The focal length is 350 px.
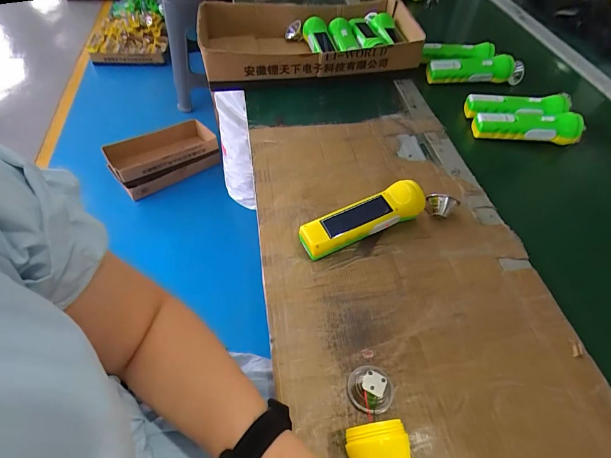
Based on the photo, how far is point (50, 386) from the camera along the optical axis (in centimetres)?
16.7

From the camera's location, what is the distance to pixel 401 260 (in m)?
0.446

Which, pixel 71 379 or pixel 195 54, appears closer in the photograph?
pixel 71 379

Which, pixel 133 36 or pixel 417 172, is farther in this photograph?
pixel 133 36

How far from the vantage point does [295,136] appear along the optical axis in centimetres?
59.2

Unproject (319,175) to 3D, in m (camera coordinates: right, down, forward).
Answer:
(0.020, -0.079, 0.522)

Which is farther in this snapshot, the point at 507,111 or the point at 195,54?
the point at 195,54

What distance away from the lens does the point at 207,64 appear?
60.0cm

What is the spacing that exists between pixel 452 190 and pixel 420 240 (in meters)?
0.117

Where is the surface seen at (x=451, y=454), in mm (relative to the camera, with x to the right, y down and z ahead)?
(132, 204, 320)

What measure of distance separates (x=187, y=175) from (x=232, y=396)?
124.1 cm

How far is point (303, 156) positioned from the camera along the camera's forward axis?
545mm

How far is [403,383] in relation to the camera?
35.3cm

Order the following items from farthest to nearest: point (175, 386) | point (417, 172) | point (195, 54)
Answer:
point (195, 54) > point (417, 172) > point (175, 386)

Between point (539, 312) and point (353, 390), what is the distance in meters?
0.241

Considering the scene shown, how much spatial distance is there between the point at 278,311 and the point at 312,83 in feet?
1.549

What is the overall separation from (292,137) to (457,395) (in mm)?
433

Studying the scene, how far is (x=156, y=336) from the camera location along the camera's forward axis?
1.021 feet

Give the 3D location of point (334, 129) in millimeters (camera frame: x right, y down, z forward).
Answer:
(48, -167, 596)

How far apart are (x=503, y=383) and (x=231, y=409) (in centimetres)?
27.1

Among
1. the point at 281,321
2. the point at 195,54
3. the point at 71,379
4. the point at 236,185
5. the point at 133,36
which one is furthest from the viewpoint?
the point at 133,36

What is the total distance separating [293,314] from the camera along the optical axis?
39.2 centimetres

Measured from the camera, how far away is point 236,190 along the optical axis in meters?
1.352
